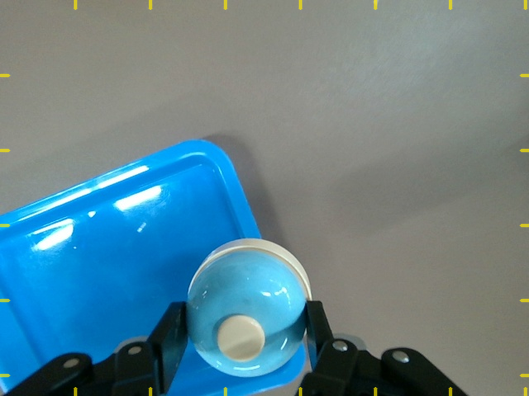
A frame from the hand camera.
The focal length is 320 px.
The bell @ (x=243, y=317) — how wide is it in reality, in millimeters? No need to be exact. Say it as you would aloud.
fifty-two millimetres
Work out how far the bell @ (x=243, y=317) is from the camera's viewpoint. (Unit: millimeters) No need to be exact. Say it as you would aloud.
one hundred twenty-seven millimetres
